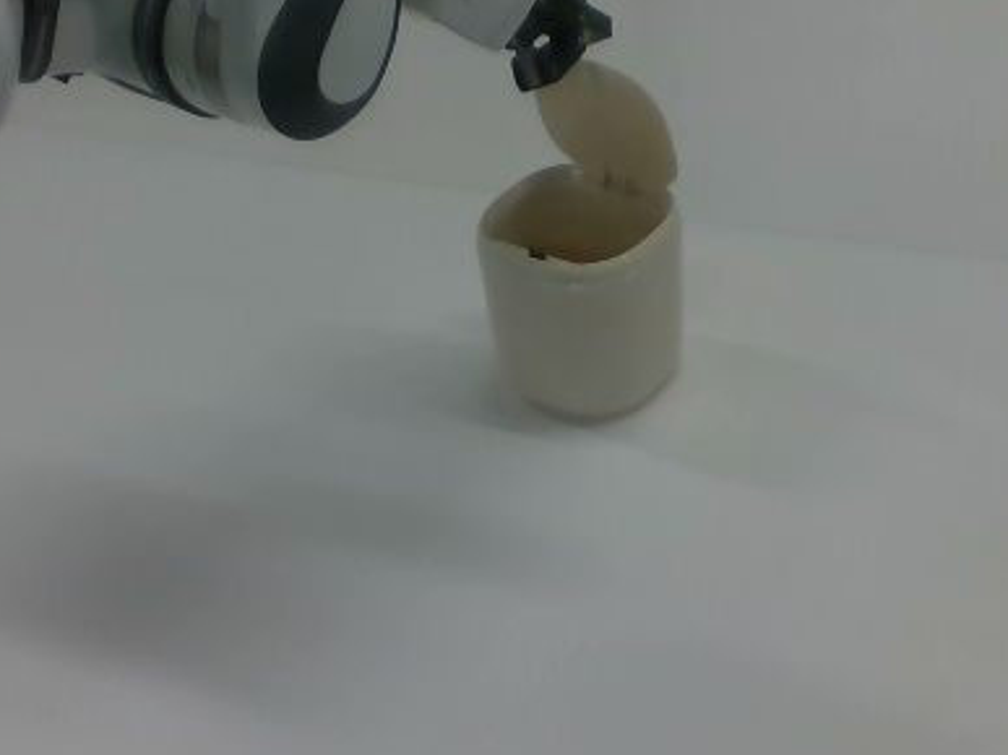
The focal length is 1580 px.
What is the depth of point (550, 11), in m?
0.984
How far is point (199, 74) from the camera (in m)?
0.831
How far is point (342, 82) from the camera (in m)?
0.821
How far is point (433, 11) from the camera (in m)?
0.877
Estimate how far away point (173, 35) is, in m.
0.836
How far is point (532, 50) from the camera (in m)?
0.981
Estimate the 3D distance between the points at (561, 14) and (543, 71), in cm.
4.2
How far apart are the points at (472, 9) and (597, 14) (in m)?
0.205
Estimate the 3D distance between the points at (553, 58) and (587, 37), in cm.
6.6
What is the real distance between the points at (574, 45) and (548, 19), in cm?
2.9
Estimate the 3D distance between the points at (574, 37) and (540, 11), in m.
0.041
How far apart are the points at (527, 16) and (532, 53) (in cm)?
2.3
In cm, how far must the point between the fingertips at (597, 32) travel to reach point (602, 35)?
1.2
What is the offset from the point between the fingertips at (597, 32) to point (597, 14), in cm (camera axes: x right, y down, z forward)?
-0.2, -0.9, -2.0
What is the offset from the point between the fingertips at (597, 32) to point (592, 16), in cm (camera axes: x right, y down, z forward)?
-0.6, -0.7, -2.4
